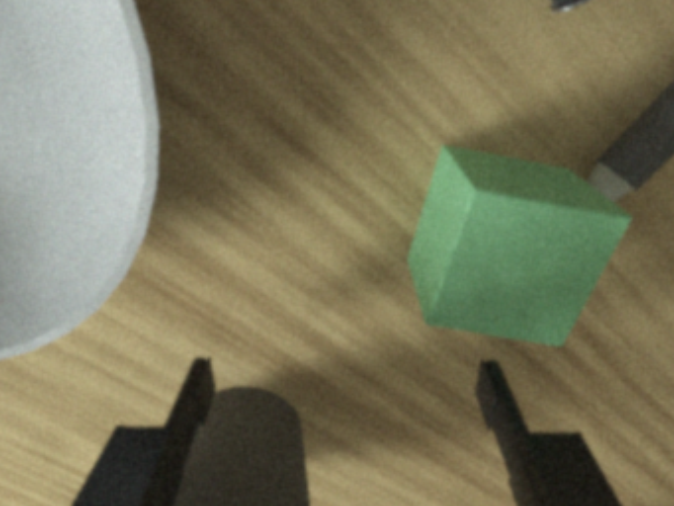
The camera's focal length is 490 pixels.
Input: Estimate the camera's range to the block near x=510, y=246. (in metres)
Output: 0.132
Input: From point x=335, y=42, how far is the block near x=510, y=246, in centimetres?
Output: 7.9
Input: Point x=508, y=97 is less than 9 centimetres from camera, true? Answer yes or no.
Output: no
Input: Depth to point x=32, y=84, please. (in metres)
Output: 0.150
